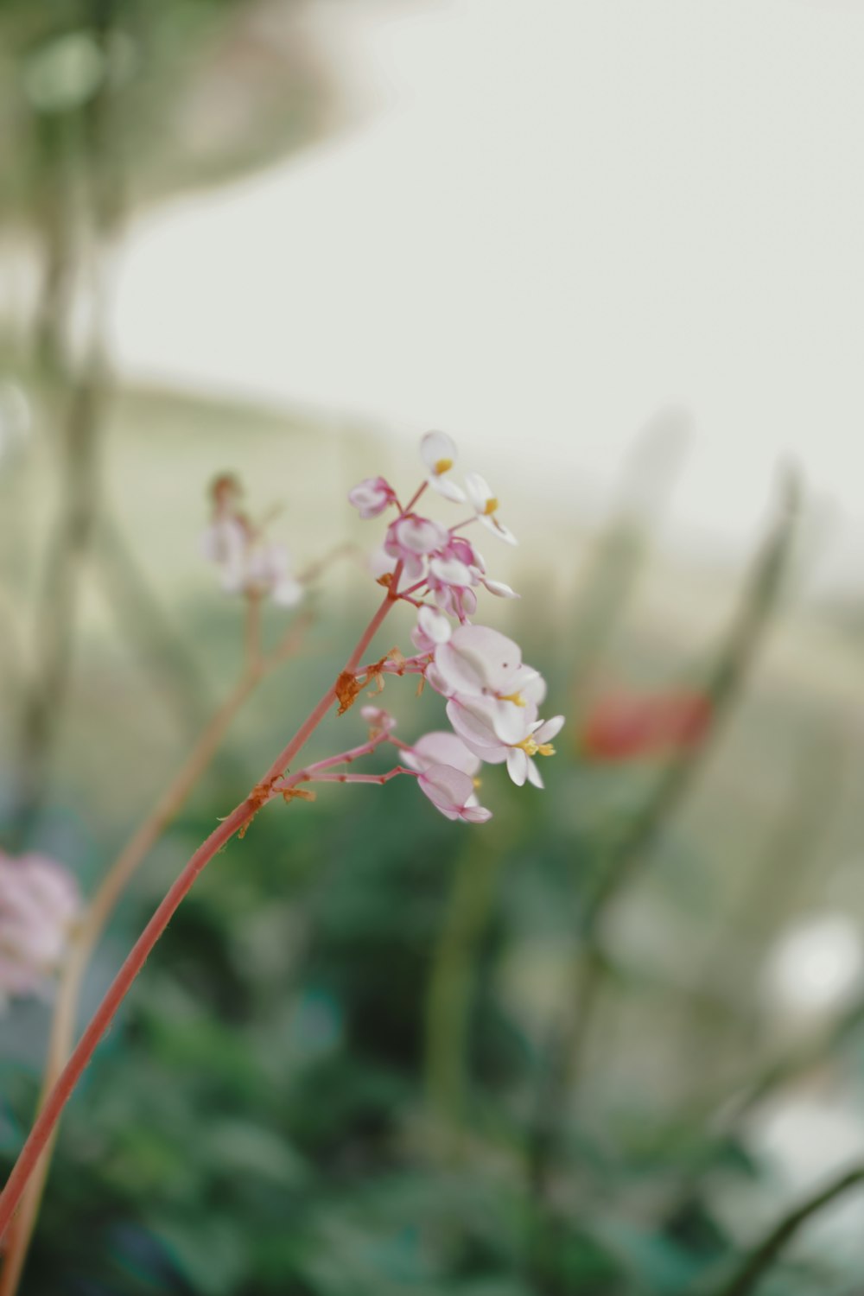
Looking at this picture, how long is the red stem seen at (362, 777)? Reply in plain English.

At its longest, the red stem seen at (362, 777) measures roughly 0.023 metres.

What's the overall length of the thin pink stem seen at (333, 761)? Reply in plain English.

End to end, the thin pink stem seen at (333, 761) spans about 0.025 metres.

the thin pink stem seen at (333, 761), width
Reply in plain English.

A grasp on the thin pink stem seen at (333, 761) requires a jaw opening of about 0.002 metres.

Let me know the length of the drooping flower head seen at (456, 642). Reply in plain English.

The length of the drooping flower head seen at (456, 642) is about 0.075 metres.

